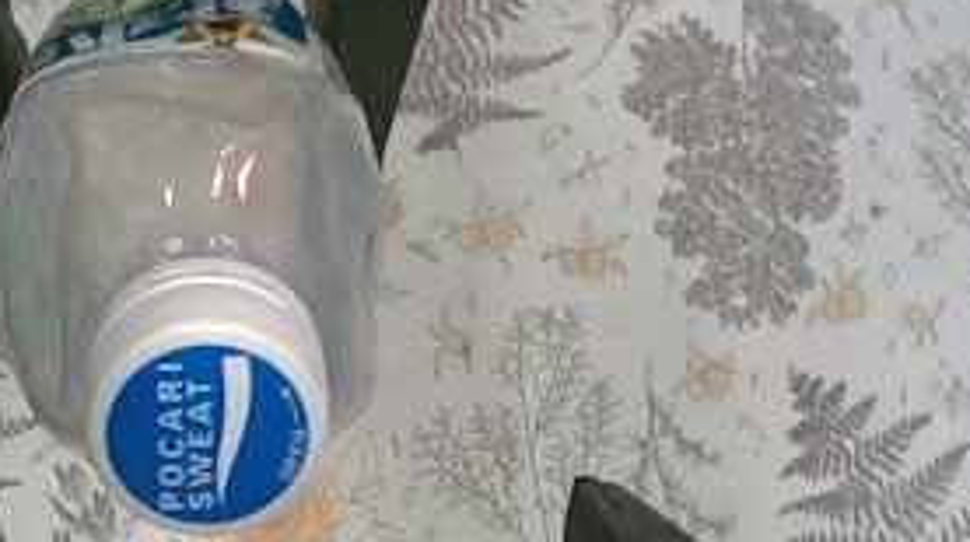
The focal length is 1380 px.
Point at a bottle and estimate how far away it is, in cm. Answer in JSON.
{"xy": [180, 211], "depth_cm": 18.4}
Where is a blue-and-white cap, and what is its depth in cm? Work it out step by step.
Location: (211, 424)
Opposite edges: (208, 260), (208, 533)
Size in pixels = 533 - 260 = 273 px
Physical size ≈ 3.3 cm
Depth = focal length * physical size / size in pixels = 1380 * 3.3 / 273 = 16.7 cm
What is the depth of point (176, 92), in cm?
19.7
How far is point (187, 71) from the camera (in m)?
0.200
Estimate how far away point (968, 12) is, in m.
0.525
